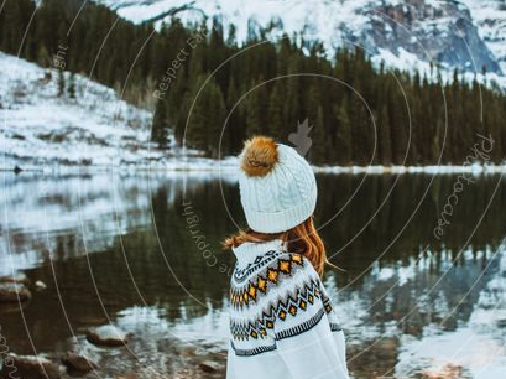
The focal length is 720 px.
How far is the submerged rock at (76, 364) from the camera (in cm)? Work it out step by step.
Edges: (60, 362), (94, 368)
True span ≈ 32.2 cm
Span in pixels = √((94 - 60)² + (368 - 362)²) = 35 px
Depth = focal length · true span / span in pixels = 720 · 32.2 / 35 = 662.4 cm
